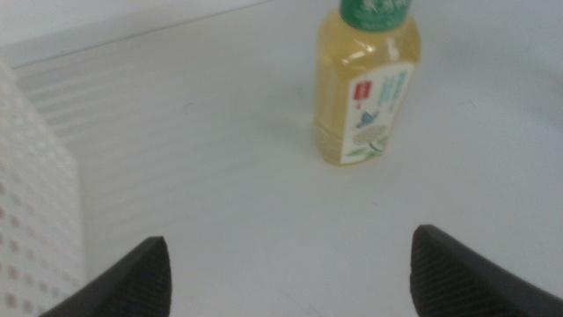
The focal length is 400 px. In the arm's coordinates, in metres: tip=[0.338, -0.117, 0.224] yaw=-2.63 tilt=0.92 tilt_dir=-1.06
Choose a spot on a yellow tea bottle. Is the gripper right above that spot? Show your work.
Yellow tea bottle: pixel (368, 49)
Going straight down, the gripper lands: below the picture
Offset right in the picture ≈ 0.048 m
Offset up in the picture ≈ 0.135 m
Picture right, in the arm's axes = (cos(yaw), sin(yaw)) = (cos(-2.63), sin(-2.63)) = (-0.872, -0.490)
Picture up, in the arm's axes = (-sin(yaw), cos(yaw)) = (0.490, -0.872)
Move = offset right * picture right + offset up * picture up = 0.048 * (-0.872, -0.490) + 0.135 * (0.490, -0.872) = (0.024, -0.141) m
Goal = tip + move = (0.338, -0.117) + (0.024, -0.141) = (0.362, -0.258) m
Length of the move = sqrt(0.024^2 + (-0.141)^2) = 0.143 m
Lined up (within 0.02 m)? 0.143 >= 0.02, so no
